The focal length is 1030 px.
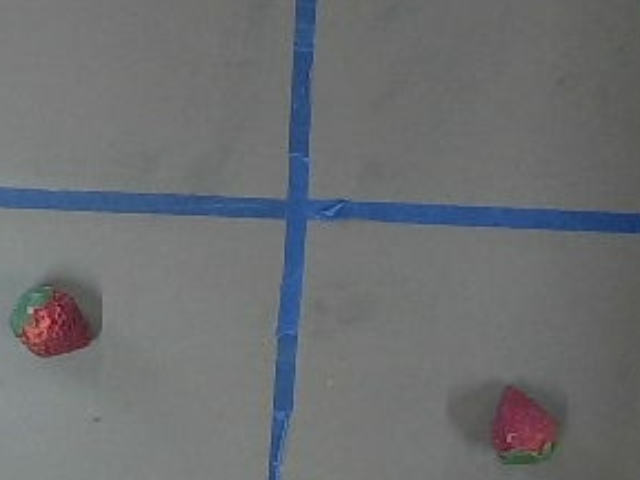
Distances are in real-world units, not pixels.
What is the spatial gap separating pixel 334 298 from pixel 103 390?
0.122m

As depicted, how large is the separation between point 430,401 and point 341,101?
154 mm

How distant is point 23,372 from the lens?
0.490 meters

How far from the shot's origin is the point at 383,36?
0.501 metres

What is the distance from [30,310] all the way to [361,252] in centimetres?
16.1

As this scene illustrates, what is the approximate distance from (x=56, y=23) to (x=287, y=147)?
0.409ft

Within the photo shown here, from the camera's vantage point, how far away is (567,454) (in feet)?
1.745

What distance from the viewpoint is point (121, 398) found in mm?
498

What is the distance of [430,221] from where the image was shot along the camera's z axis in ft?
1.679

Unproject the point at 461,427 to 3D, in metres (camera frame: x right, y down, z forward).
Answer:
(0.069, 0.093, 0.523)

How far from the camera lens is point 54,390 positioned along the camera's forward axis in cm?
49.3

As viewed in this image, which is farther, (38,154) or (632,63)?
(632,63)

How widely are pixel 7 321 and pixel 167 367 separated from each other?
82mm

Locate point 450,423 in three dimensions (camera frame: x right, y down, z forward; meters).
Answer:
(0.063, 0.091, 0.522)

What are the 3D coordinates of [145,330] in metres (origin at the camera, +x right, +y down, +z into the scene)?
(-0.085, 0.044, 0.497)

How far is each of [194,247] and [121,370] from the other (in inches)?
2.76

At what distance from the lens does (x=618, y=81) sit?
1.700 ft

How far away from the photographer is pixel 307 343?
0.509 m

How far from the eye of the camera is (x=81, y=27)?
0.480 meters
